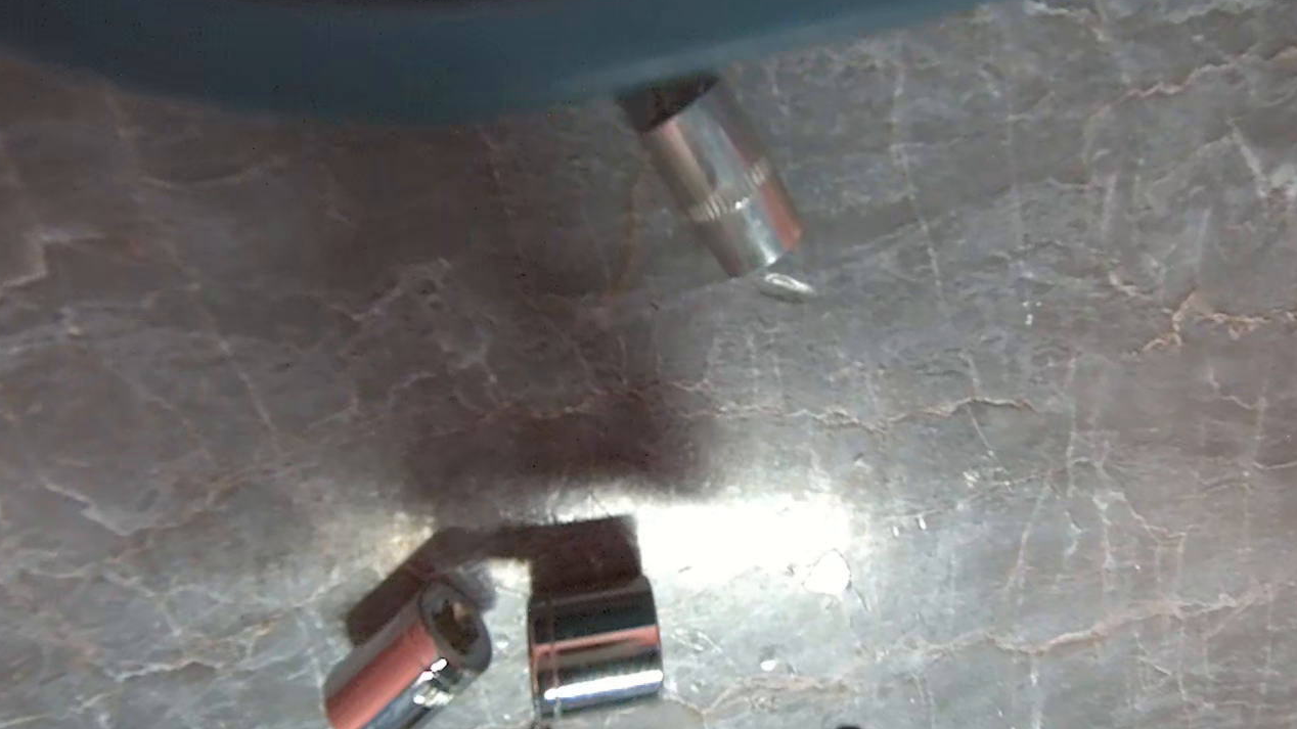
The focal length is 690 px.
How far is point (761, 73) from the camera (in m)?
0.105
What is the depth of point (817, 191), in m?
0.112
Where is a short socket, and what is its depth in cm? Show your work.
Location: (425, 652)
Endpoints: (374, 634), (440, 707)
Apparent size = sqrt((440 - 374)**2 + (707 - 634)**2) = 98 px
Actual size ~ 1.5 cm
Distance from the camera = focal length * actual size / apparent size = 690 * 1.5 / 98 = 10.6 cm
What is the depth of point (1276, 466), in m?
0.151
